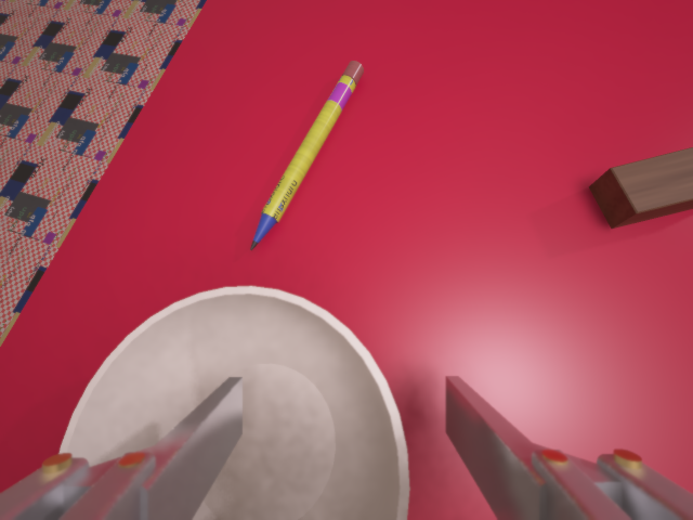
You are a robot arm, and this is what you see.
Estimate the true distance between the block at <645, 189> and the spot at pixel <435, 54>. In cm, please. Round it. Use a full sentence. As the crow flies, the block at <645, 189> to the spot at pixel <435, 54> is 14 centimeters.
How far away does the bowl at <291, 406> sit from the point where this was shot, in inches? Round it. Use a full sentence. Along the camera's viewing axis, the bowl at <291, 406> is 6 inches out.
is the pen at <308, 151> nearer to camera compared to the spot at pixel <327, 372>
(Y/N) N
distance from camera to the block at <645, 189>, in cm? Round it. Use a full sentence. The block at <645, 189> sits 15 centimeters from the camera.
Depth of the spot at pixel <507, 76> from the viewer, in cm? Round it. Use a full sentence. The spot at pixel <507, 76> has a depth from the camera of 20 centimeters.
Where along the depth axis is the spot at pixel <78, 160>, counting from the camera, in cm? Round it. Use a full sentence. From where the picture was taken, the spot at pixel <78, 160> is about 107 centimeters away.
